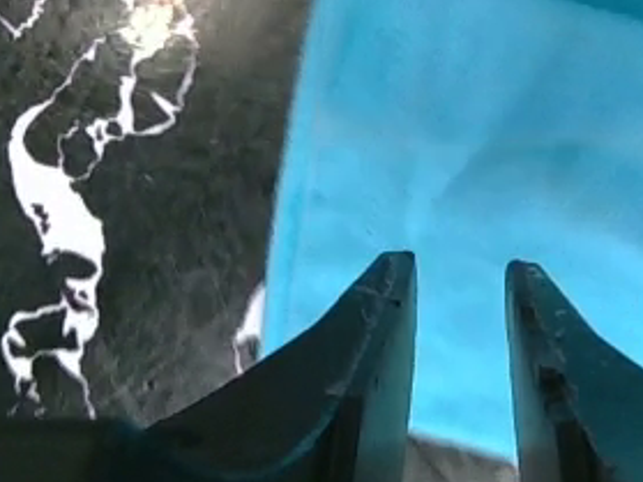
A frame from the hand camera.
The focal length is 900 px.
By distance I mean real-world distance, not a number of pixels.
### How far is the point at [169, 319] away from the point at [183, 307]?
~0.5 centimeters

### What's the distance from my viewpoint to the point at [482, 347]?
~17.5 centimeters

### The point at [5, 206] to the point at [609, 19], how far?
~12.1 centimeters

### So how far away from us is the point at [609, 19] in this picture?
~13.9 centimeters

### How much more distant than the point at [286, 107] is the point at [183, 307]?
~2.9 centimeters

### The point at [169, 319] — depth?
~19.3 centimeters

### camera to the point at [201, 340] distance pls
~19.3 centimeters

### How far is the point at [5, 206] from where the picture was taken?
~18.8 centimeters

